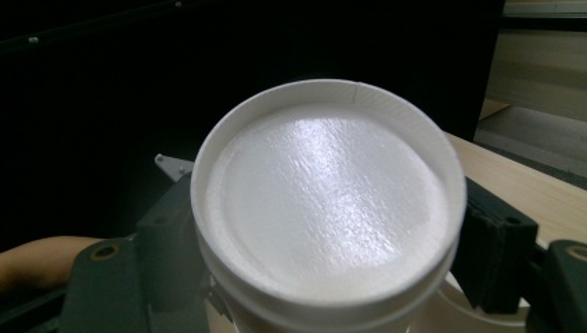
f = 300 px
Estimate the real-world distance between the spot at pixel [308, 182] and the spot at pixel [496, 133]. That's roughly 2210mm.
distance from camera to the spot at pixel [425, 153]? 79mm from the camera.
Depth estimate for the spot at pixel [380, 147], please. The spot at pixel [380, 147] sits about 83mm away.
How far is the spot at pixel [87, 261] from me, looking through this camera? Around 62mm.
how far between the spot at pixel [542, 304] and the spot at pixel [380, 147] I'd say 50mm.
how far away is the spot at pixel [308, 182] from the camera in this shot About 78mm from the camera.
